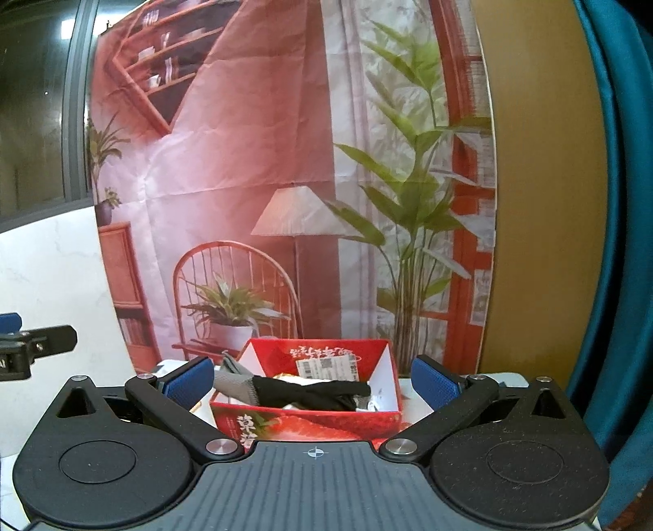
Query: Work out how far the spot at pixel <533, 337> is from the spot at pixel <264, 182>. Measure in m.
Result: It's about 0.829 m.
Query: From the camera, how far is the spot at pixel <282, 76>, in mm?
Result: It's about 639 mm away.
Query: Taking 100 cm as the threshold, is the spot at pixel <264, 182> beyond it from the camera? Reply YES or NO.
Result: NO
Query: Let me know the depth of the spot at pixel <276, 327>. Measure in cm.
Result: Roughly 87.3 cm from the viewpoint.
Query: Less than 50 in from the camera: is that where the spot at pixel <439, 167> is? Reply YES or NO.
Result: YES
